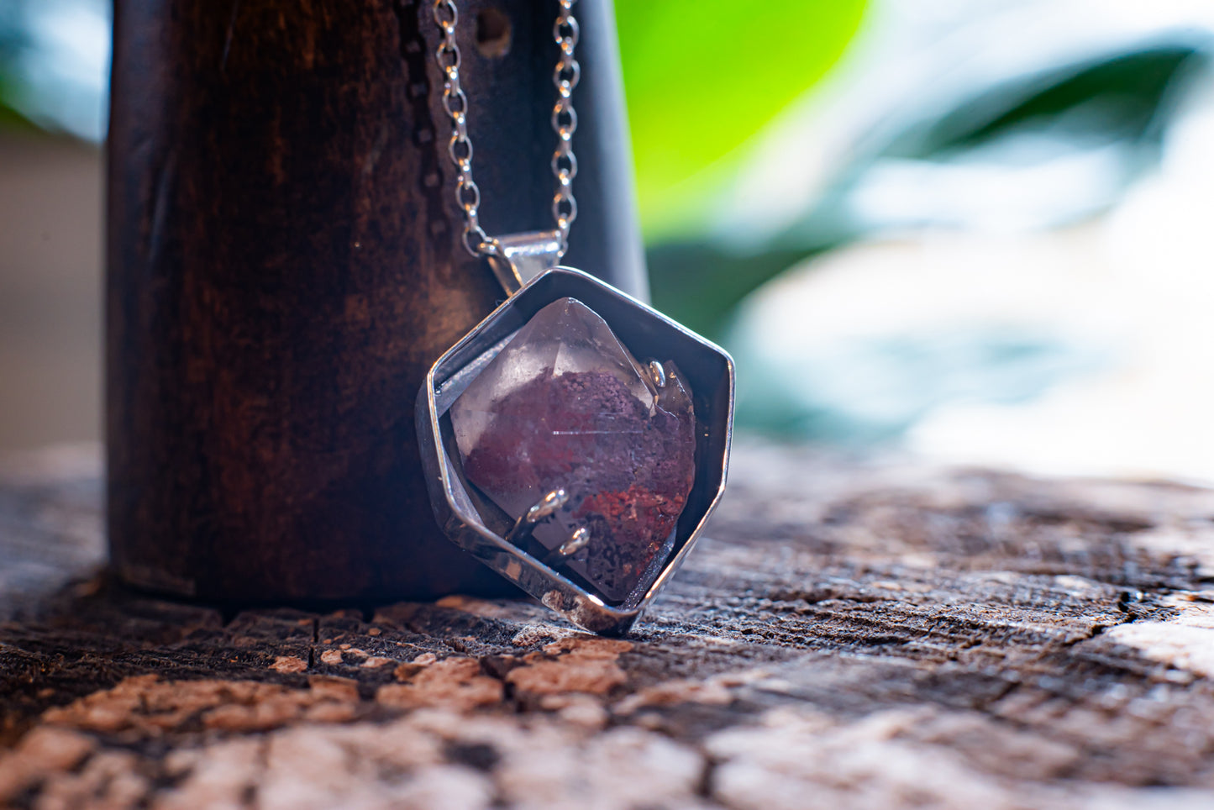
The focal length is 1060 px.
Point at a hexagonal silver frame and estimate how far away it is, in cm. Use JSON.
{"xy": [643, 344], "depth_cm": 8.8}
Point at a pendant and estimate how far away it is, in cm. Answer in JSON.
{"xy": [577, 439], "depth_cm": 8.5}
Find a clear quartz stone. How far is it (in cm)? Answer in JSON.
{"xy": [581, 444], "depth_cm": 8.5}
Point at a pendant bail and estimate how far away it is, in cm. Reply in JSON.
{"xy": [524, 256], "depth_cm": 9.0}
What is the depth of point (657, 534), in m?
0.09
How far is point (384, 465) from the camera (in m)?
0.09
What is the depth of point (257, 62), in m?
0.09
